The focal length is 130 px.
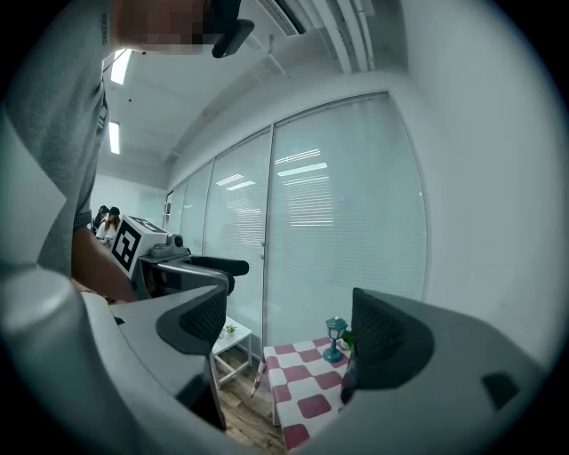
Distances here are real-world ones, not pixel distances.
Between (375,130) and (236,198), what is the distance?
1.315 meters

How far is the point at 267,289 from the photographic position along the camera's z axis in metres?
1.008

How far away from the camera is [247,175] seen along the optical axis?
4.090ft

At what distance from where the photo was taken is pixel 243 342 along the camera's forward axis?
1.062 meters

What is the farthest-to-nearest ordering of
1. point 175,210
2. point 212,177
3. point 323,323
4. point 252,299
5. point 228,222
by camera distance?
1. point 175,210
2. point 212,177
3. point 228,222
4. point 252,299
5. point 323,323

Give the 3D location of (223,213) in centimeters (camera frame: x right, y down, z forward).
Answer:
(-67.9, -13.7, 139.0)

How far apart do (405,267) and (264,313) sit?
3.467 feet

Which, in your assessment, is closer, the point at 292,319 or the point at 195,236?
the point at 292,319

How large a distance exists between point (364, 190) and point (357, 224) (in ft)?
0.676

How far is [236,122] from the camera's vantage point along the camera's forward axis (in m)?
1.477

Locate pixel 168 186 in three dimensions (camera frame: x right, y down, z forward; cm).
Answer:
(-331.9, -113.6, 300.8)

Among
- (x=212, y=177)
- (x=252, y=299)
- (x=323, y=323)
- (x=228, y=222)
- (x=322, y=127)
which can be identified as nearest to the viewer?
(x=323, y=323)

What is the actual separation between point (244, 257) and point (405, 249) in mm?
1177

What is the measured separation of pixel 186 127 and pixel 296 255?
3.215 meters

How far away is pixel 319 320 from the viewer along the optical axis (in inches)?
30.23

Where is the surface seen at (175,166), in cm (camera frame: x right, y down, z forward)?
(-302.6, -164.1, 290.1)

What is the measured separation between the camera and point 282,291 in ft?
3.073

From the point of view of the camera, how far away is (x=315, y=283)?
81.7 centimetres

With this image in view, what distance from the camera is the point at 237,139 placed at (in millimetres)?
1399

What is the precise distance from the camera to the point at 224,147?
5.056 ft

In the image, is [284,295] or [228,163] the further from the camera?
[228,163]

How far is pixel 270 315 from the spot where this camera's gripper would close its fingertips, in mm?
1096

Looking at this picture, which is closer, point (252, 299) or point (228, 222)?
point (252, 299)

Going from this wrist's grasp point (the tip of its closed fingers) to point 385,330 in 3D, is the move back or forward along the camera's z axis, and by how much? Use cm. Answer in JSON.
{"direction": "back", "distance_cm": 6.1}

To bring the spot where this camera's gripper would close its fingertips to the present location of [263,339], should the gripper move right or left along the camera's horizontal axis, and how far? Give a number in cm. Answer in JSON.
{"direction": "left", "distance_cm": 18.8}

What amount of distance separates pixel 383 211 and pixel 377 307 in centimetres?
78.7

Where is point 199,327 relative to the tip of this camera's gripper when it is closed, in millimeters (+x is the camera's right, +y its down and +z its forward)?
(-34, -5, -58)
